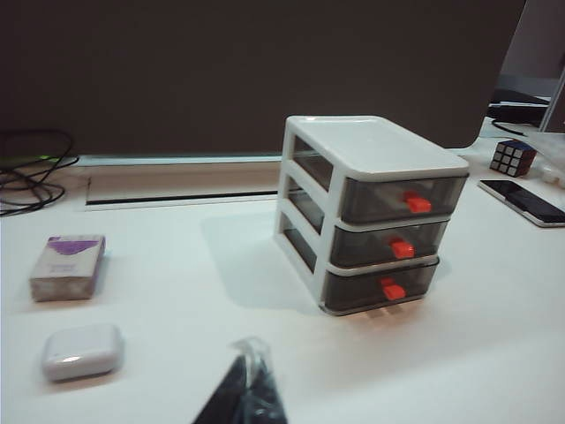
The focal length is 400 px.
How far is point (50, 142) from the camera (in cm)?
60.3
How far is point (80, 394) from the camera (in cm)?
30.1
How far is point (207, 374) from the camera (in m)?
0.329
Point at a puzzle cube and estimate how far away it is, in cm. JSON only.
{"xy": [513, 158], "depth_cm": 82.0}
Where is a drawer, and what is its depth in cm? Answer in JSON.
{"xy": [369, 202], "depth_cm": 35.1}
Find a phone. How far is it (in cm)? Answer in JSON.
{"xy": [513, 194], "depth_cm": 71.5}
